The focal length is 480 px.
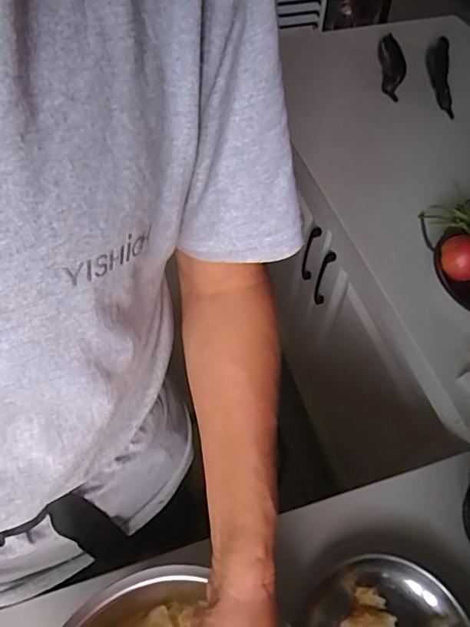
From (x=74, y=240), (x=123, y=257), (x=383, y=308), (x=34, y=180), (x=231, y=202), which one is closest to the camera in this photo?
(x=34, y=180)

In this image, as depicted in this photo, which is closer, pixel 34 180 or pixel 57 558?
pixel 34 180

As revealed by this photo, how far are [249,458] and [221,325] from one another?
0.100 m

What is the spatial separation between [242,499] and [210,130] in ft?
0.793

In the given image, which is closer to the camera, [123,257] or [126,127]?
[126,127]

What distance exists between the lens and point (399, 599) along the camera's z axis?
0.458 m

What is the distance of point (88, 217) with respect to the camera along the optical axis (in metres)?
0.212

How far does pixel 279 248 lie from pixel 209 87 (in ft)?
0.404

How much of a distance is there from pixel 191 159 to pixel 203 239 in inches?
3.02

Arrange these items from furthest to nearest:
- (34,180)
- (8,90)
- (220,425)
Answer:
(220,425), (34,180), (8,90)

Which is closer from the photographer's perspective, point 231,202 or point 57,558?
point 231,202

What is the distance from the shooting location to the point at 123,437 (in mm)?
366

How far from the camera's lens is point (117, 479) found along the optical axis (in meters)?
0.383

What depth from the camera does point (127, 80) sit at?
0.651 ft

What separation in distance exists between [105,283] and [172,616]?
331 millimetres

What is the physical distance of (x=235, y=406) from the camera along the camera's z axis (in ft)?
1.169

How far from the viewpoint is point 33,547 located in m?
0.343

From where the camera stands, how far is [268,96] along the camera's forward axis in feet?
0.825

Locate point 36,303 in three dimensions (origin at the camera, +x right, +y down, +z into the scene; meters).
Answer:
(-0.089, -0.005, 0.217)

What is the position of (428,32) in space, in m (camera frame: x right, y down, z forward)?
(0.406, -0.588, 1.007)

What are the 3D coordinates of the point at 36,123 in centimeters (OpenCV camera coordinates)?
(-7.4, -7.1, 17.9)

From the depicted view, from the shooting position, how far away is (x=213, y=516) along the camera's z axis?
0.353 meters

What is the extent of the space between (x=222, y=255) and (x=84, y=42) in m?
0.169
